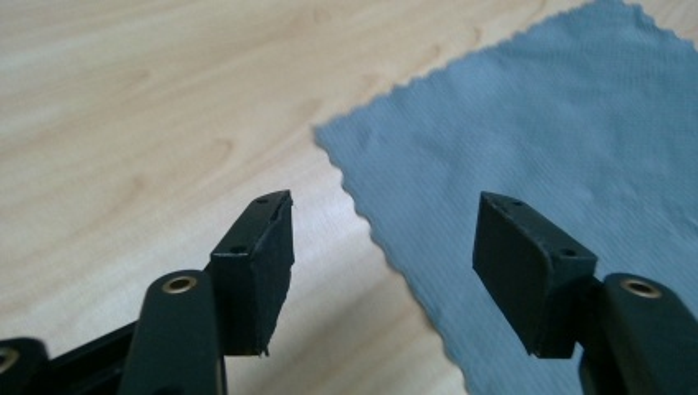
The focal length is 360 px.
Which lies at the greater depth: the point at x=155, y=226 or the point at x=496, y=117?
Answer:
The point at x=496, y=117.
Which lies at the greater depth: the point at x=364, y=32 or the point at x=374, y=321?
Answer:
The point at x=364, y=32.
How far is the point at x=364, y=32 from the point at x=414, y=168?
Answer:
Approximately 0.099 metres.
